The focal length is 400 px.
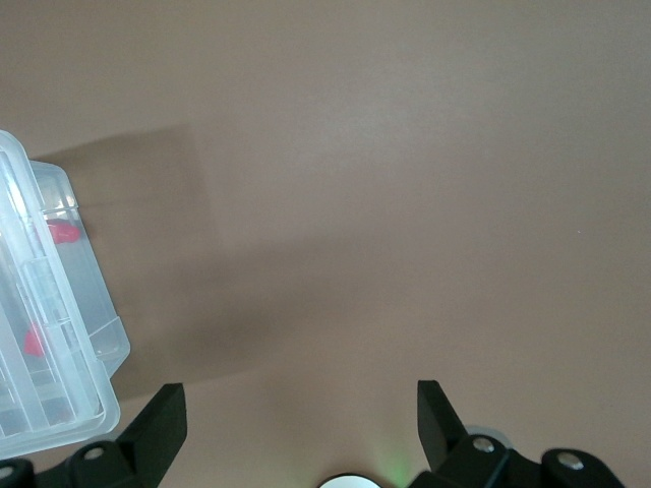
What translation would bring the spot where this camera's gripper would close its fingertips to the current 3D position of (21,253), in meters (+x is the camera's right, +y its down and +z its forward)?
(-0.353, -0.050, 0.299)

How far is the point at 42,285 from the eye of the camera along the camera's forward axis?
47.3cm

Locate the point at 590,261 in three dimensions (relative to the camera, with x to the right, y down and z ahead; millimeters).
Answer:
(433, 27, 643)

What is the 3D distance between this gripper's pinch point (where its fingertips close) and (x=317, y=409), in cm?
57.5

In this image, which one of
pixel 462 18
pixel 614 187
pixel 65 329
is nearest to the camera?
pixel 65 329

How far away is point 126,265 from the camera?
647mm

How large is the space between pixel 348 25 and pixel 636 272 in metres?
0.61

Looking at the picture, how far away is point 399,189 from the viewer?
0.62 meters

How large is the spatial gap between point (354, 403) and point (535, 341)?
1.079ft

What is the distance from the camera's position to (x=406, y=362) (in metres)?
0.68

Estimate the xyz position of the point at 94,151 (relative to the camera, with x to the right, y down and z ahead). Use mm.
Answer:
(-368, -147, 614)

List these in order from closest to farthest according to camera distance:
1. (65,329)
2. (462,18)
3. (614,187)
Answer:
(65,329) < (462,18) < (614,187)

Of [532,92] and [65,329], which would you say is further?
[532,92]

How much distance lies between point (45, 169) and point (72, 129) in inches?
2.92

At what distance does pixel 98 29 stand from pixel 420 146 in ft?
1.70

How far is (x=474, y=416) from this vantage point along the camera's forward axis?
693 mm

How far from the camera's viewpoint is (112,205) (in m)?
0.63

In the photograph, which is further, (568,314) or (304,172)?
(568,314)

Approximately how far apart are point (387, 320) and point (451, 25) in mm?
468

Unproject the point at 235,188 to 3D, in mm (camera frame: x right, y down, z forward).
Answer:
(-147, -90, 624)

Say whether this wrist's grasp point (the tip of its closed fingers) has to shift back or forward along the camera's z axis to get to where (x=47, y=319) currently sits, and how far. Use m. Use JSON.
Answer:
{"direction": "forward", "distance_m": 0.316}

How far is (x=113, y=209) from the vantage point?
630 millimetres

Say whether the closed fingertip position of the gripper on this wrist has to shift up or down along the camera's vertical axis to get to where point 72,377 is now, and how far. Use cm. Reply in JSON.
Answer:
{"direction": "down", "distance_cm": 10.7}

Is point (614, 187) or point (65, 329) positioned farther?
point (614, 187)

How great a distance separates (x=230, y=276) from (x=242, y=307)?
57 mm

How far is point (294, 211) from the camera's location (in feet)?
2.07

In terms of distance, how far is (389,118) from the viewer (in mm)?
605
